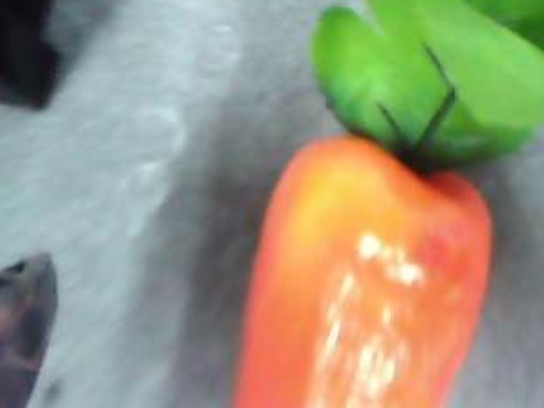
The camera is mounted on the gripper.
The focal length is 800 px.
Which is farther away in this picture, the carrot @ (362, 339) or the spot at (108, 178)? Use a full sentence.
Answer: Seen from the camera, of the carrot @ (362, 339) and the spot at (108, 178) the further one is the spot at (108, 178).
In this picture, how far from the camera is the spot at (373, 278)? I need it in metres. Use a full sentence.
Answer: Seen from the camera, the spot at (373, 278) lies at a depth of 0.130 metres.
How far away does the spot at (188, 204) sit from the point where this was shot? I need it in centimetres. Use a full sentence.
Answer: Along the camera's viewing axis, the spot at (188, 204) is 17.8 centimetres out.
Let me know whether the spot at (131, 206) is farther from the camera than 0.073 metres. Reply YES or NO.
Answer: YES
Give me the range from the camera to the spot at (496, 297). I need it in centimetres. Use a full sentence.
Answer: The estimated depth of the spot at (496, 297) from the camera is 16.6 centimetres.
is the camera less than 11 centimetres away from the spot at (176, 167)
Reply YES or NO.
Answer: NO
